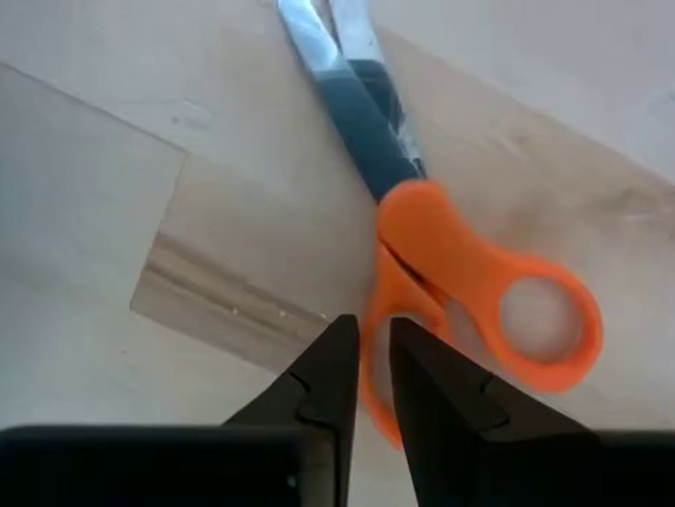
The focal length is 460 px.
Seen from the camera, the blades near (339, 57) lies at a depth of 100 millimetres.
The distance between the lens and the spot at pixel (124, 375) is 120 millimetres.
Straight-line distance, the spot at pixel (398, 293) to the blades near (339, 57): 55 millimetres.
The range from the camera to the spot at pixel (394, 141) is 104 millimetres.
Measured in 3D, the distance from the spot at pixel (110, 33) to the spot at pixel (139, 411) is 95 millimetres.
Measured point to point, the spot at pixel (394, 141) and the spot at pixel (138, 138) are 59 millimetres apart.
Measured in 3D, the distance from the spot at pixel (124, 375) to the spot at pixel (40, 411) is 27 millimetres.
